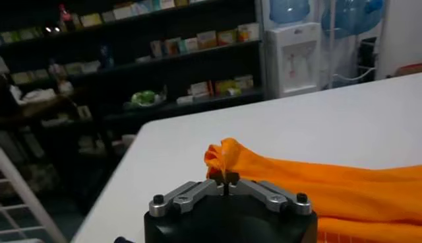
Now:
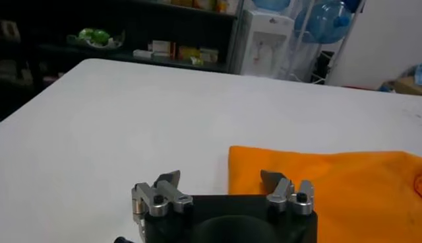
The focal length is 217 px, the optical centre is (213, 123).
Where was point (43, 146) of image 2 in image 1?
[131, 211]
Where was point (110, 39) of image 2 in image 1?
[156, 96]
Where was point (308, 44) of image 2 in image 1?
[343, 39]
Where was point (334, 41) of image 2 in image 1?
[371, 27]
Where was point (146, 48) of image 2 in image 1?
[187, 93]
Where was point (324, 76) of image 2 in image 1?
[372, 65]
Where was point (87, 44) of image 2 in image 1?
[139, 106]
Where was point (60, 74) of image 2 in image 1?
[123, 137]
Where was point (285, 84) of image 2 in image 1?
[328, 94]
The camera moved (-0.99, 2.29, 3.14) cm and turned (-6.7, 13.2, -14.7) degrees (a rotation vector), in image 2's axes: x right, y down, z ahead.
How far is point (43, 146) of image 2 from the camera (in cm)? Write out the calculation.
Match in image 1: (131, 211)
Lens distortion: small
With the camera's turn undone = (131, 211) rotated by (6.7, -13.2, 14.7) degrees = (53, 160)
Parallax in y = 160 - 146 = 14 px
Pixels from centre = 160 - 123 = 37 px
Depth = (focal length · move down - pixels from centre · move ahead) / parallax = (217 · 2.29 - 37 · 3.14) / 14 = (496.93 - 116.18) / 14 = 380.75 / 14 = 27.2 cm
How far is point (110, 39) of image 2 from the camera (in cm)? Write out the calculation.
Match in image 1: (156, 96)
Lens distortion: small
With the camera's turn undone = (156, 96) rotated by (6.7, -13.2, 14.7) degrees = (110, 44)
Parallax in y = 44 - 39 = 5 px, too small to triangulate
Depth by eye ≈ 148.2 cm
